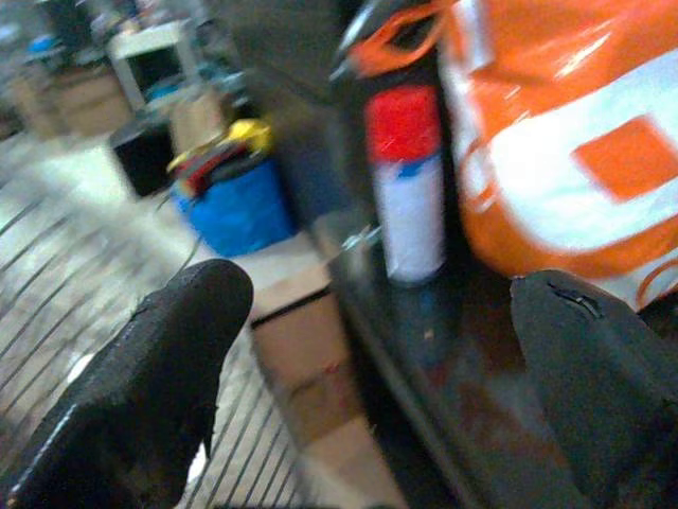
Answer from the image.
Prompt: What distance separates the point at column 317, row 432 from the camera (centimeters)?
Response: 96 cm

Prompt: How do the point at column 593, row 327 and the point at column 448, row 278 compare, which is closer to the camera?
Response: the point at column 593, row 327

Prompt: Need depth of the point at column 337, row 69 from the camera. Give it in centimeters.
Response: 46 cm

Prompt: Which of the point at column 634, row 160 and the point at column 391, row 237 is the camera farther from?
Response: the point at column 391, row 237

Prompt: is the camera less than 45 cm away from the point at column 503, row 475
Response: yes

Prompt: Measure how far the point at column 634, row 160 and the point at column 317, row 432 are from each other. Give it in centimeters.
Response: 85 cm

